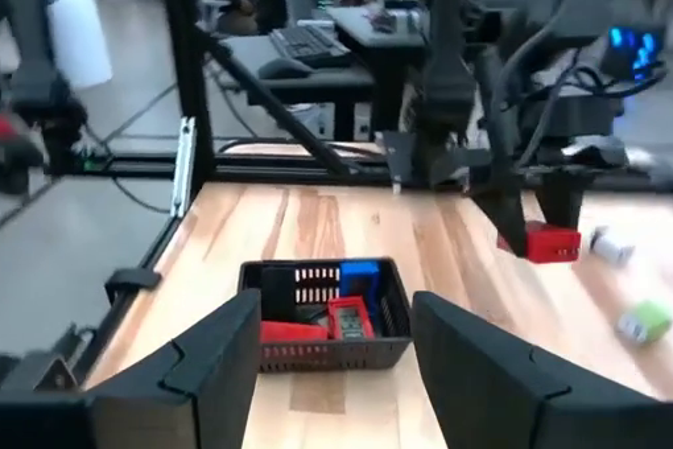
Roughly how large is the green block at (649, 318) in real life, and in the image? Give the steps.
Physical span ≈ 4.3 cm
Endpoints: (629, 338), (662, 306)
Span in the image = √((662 - 629)² + (338 - 306)²) = 46 px
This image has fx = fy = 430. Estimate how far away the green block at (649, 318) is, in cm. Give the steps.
Distance = focal length × physical span / span in the image = 430 × 4.3 / 46 = 40.2 cm
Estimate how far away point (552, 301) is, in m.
0.458
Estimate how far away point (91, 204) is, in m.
2.409
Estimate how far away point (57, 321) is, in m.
1.621
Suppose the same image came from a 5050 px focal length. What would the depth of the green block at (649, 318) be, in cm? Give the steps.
Distance = focal length × physical span / span in the image = 5050 × 4.3 / 46 = 472.1 cm
